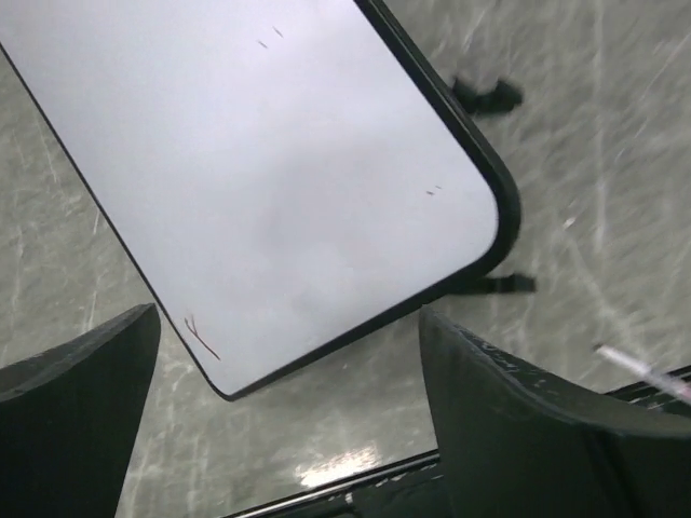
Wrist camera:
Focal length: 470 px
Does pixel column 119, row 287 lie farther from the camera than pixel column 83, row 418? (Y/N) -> Y.
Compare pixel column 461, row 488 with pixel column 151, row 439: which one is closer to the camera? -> pixel column 461, row 488
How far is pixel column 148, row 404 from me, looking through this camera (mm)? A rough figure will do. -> 363
